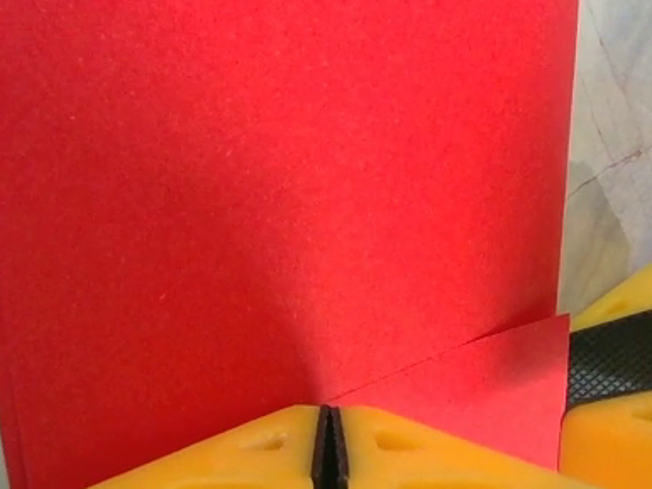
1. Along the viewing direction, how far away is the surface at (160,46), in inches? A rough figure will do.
3
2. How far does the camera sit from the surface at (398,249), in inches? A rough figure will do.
4
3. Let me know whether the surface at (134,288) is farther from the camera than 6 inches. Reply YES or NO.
NO
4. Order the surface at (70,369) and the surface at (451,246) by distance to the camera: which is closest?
surface at (70,369)
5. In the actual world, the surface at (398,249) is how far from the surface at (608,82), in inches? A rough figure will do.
2
